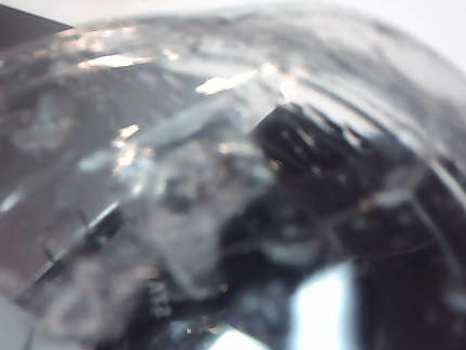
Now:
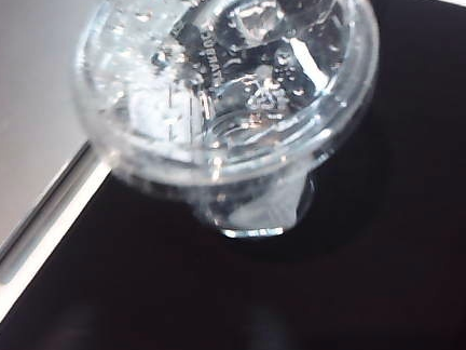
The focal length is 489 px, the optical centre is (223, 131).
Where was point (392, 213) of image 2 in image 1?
out of view
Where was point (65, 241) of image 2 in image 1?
out of view
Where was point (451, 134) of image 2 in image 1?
out of view
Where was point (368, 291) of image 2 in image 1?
out of view
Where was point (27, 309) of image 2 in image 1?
out of view
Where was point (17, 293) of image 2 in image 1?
out of view
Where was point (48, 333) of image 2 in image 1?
out of view
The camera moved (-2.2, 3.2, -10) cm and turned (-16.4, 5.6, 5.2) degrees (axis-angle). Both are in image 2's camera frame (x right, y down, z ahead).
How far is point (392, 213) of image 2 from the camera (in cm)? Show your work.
In image 1: out of view, so can't triangulate
Depth ≈ 21.7 cm
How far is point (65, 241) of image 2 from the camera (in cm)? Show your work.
In image 1: out of view, so can't triangulate
Depth ≈ 24.1 cm
